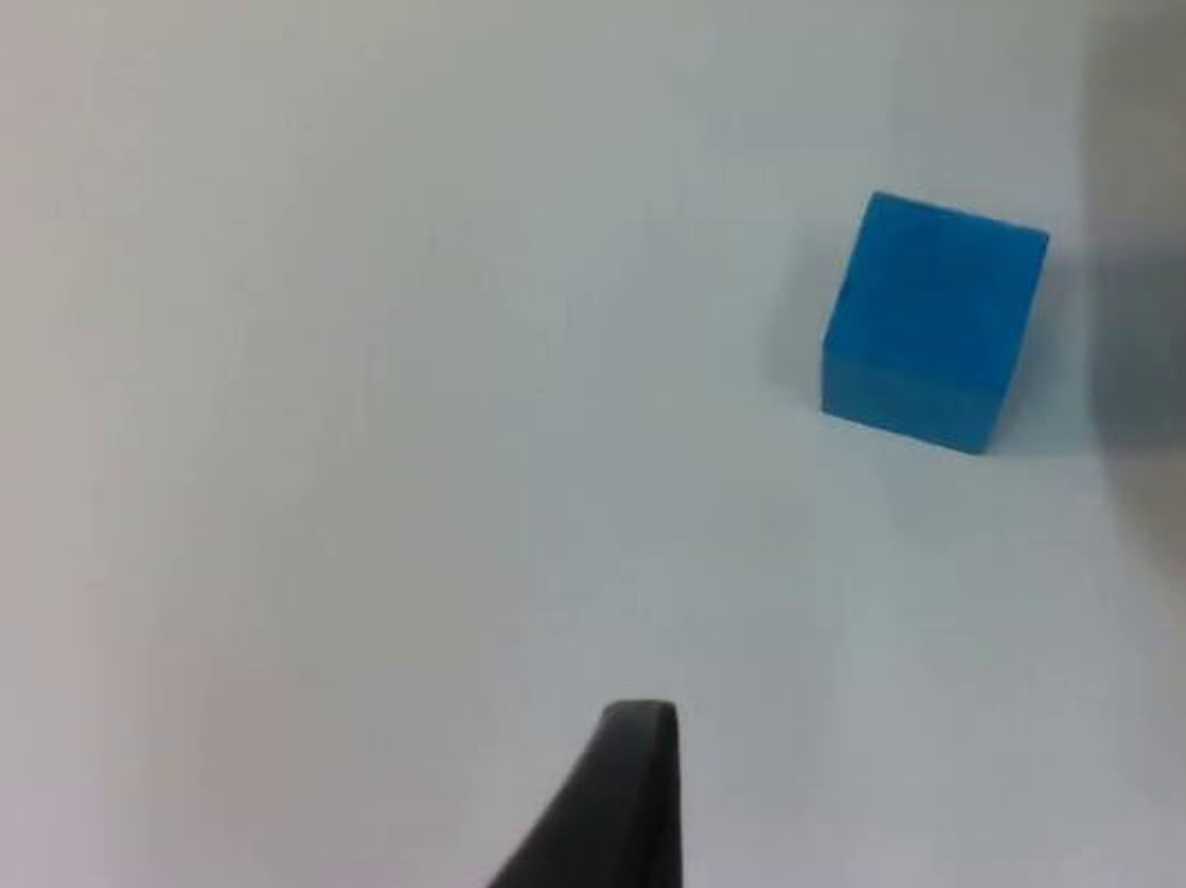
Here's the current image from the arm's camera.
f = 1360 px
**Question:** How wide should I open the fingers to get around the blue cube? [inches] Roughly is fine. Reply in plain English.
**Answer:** Something like 2 in.

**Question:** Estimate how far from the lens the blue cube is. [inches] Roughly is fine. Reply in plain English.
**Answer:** I'd estimate 14 in.

